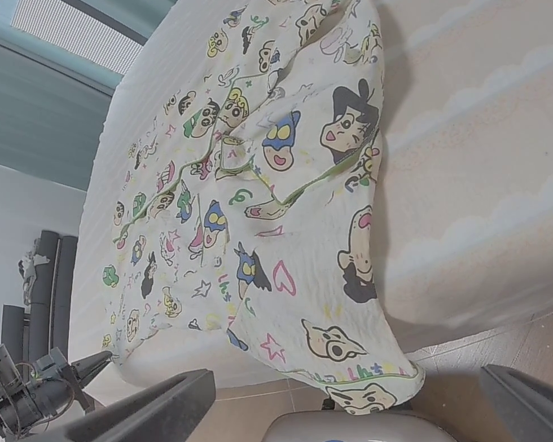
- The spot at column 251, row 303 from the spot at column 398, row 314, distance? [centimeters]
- Somewhere around 11.8 cm.
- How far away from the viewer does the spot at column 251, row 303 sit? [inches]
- 9.2 in, roughly.
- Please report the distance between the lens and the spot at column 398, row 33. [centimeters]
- It's 19.9 cm away.
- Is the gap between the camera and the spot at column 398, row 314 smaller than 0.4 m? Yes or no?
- Yes.
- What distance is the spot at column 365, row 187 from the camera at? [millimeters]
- Roughly 171 mm.
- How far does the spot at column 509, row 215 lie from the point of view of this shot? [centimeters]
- It's 12.0 cm away.
